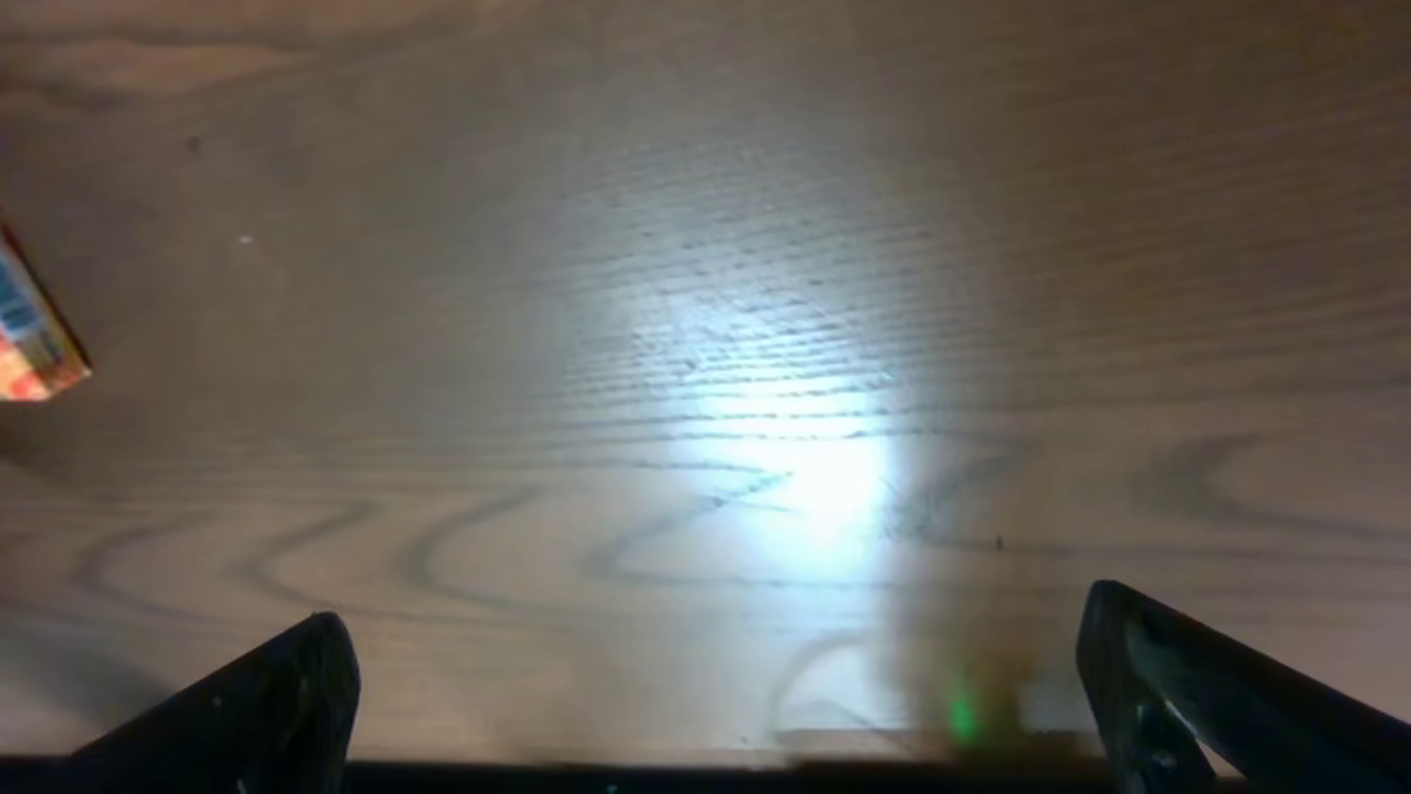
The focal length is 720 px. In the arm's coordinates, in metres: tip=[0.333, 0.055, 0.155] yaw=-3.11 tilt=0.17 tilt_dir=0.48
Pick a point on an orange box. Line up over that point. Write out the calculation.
Orange box: pixel (40, 360)
Spot straight below the gripper: (777, 261)
Error right in the image ≈ -0.297 m
Error up in the image ≈ -0.051 m
Image right, in the arm's axes = (cos(yaw), sin(yaw)) = (cos(-3.11), sin(-3.11)) = (-1.000, -0.032)
Image up, in the arm's axes = (-sin(yaw), cos(yaw)) = (0.032, -1.000)
Move = error right × image right + error up × image up = -0.297 × (-1.000, -0.032) + (-0.051) × (0.032, -1.000) = (0.295, 0.061) m
Goal = tip + move = (0.333, 0.055) + (0.295, 0.061) = (0.628, 0.116) m
Length of the move = √(0.295² + 0.061²) = 0.301 m
Lined up to begin with (within 0.02 m)? 0.301 ≥ 0.02, so no
